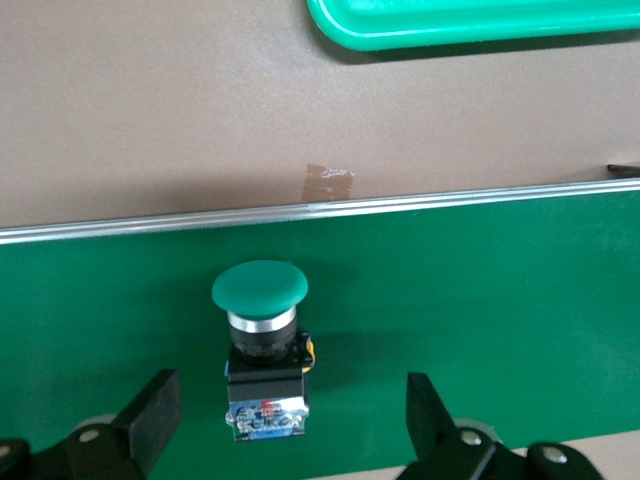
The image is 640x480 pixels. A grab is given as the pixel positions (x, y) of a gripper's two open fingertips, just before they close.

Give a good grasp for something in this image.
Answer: [[206, 347], [333, 331]]

